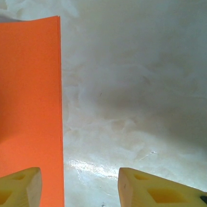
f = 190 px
To point the jaws dead-on at the paper near [16, 93], how much should they move horizontally and vertically in the gripper's frame? Tell me briefly.
Just 55 millimeters to the left and 10 millimeters up.
Would the paper near [16, 93] remain out ahead of the end effector after it moves 59 millimeters forward?
Yes.
